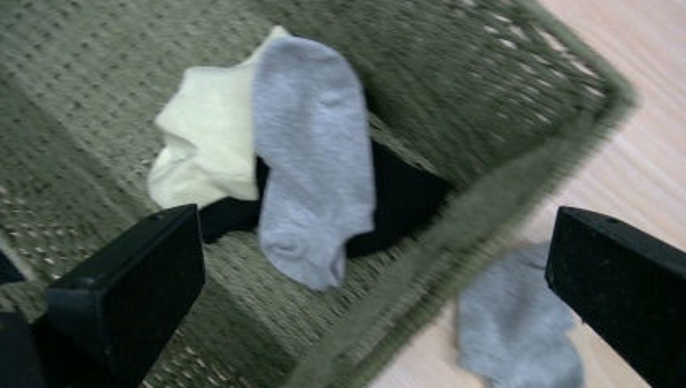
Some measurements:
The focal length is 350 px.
What is the true 3D distance from the spot at pixel column 507, row 314 to the black sock @ column 400, row 198?
About 116 mm
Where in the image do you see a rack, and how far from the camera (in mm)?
No rack in view
Point to the basket.
column 486, row 219
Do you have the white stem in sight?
Nope
